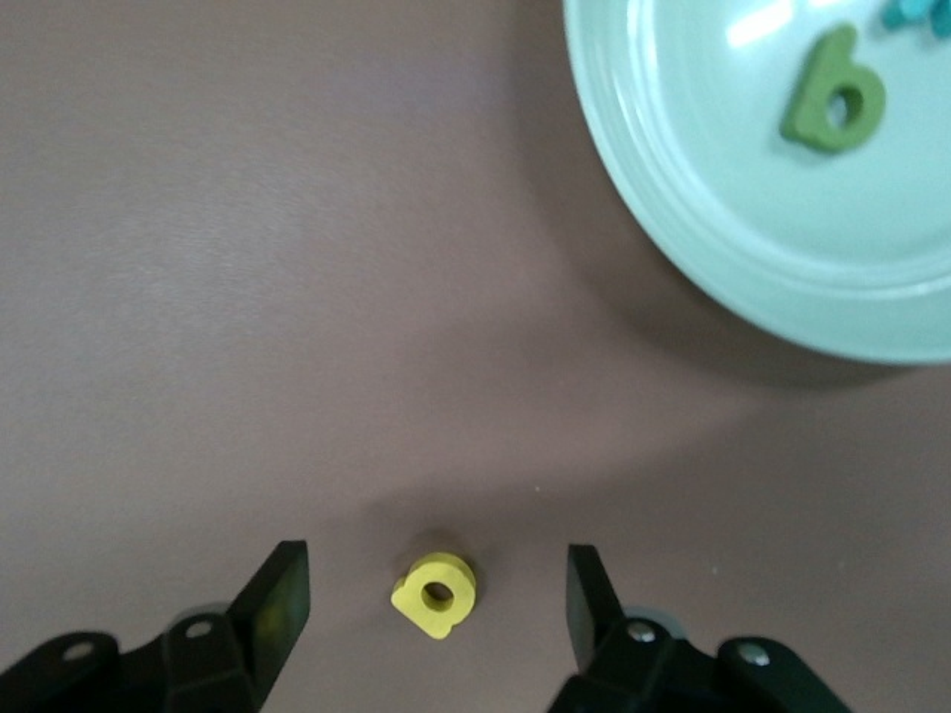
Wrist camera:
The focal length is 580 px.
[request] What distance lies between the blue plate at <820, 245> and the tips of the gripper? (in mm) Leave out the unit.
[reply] 151
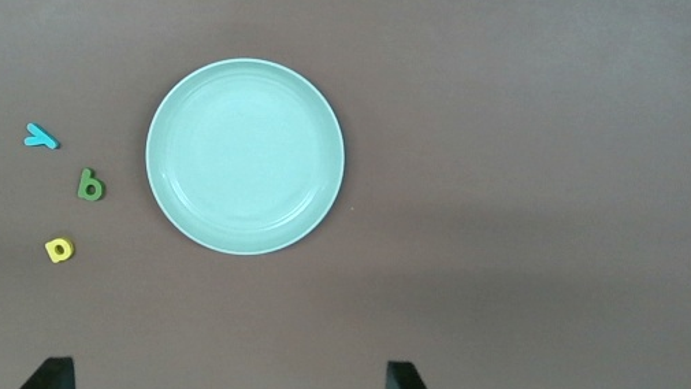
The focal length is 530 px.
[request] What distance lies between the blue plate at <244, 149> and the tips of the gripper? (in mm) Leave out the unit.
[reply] 398
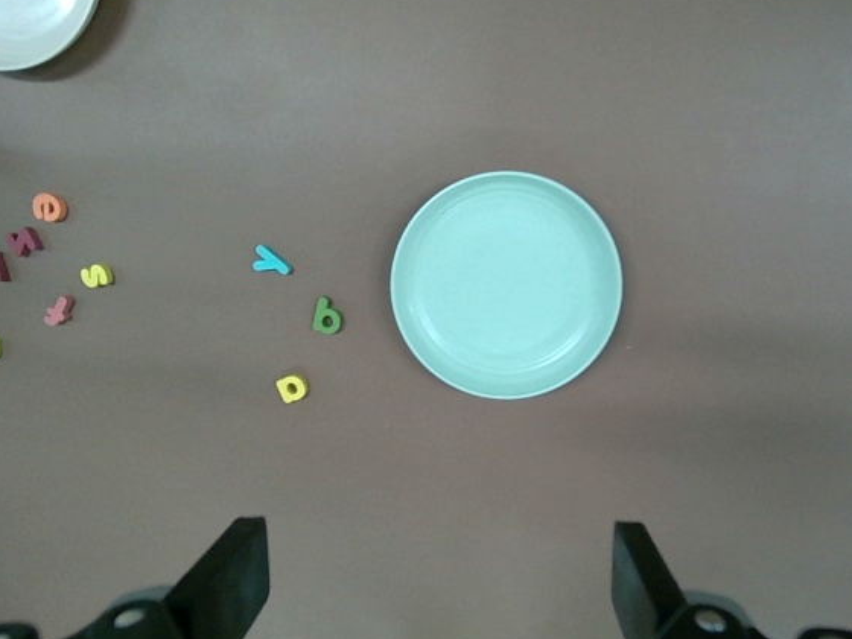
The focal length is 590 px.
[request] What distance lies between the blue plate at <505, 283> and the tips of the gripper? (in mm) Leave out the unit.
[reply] 376
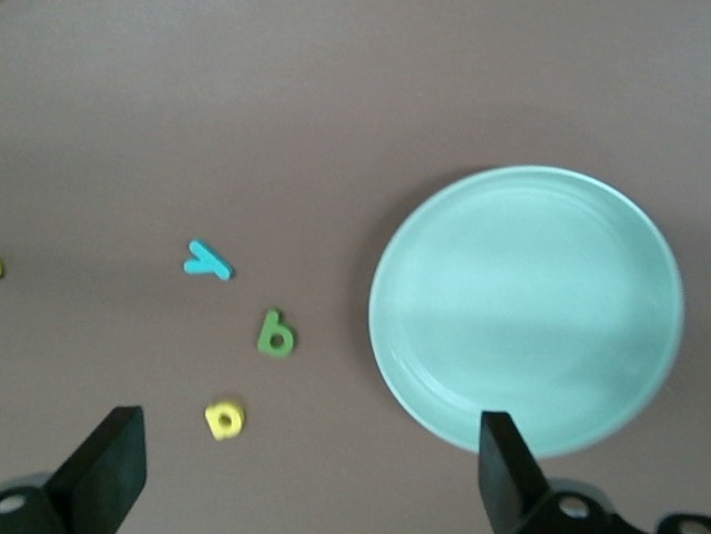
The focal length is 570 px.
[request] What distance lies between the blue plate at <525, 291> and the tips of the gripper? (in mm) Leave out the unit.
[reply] 256
